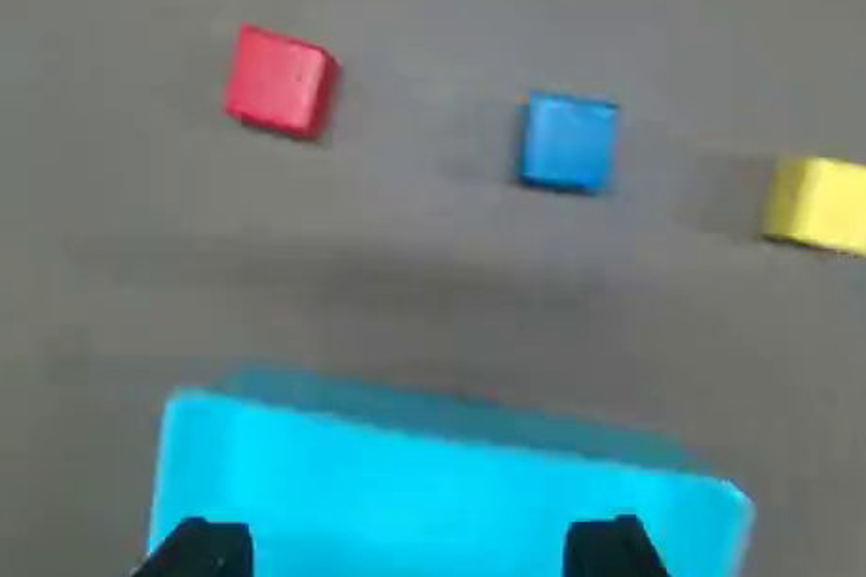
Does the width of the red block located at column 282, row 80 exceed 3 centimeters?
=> Yes
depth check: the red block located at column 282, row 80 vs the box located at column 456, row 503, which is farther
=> box
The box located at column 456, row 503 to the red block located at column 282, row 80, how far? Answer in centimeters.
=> 29.5
